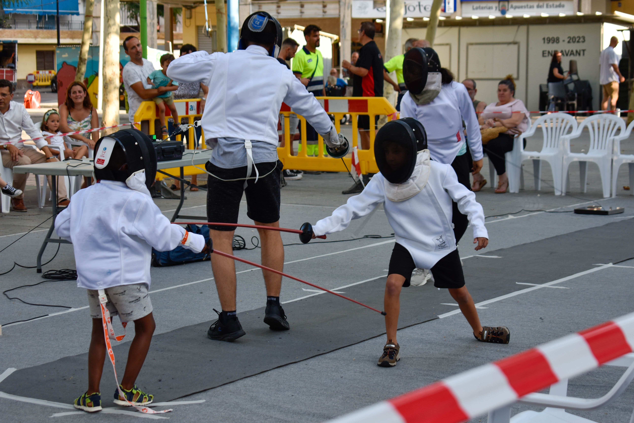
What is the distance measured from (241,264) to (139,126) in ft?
23.4

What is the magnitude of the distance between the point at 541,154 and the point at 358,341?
1253 cm

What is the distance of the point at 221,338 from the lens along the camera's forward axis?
844 cm

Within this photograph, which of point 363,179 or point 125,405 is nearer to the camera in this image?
point 125,405

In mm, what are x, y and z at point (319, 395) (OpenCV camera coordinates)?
(10, 857, 6812)

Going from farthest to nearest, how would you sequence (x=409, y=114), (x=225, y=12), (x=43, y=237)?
(x=225, y=12) → (x=43, y=237) → (x=409, y=114)

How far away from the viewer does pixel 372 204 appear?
7.93 m

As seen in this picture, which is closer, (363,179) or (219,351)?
(219,351)

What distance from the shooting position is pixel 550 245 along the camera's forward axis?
13.6 m

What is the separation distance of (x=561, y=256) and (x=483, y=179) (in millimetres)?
8266

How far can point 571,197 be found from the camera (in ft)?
63.5

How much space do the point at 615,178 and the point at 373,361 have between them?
12209 mm

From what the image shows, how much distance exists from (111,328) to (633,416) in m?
2.76

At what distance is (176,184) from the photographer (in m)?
20.7

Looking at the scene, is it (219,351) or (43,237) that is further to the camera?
(43,237)

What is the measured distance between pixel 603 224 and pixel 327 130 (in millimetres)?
7411

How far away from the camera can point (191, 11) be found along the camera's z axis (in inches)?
2987

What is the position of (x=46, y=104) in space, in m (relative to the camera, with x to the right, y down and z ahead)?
(-13.23, -5.24, 71.37)

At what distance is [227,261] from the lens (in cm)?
848

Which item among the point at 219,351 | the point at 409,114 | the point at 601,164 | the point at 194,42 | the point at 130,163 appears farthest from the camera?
the point at 194,42

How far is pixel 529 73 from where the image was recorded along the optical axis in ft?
151

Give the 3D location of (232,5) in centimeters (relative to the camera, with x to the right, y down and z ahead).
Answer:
(-171, -415, 2936)

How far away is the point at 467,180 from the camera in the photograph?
37.4ft
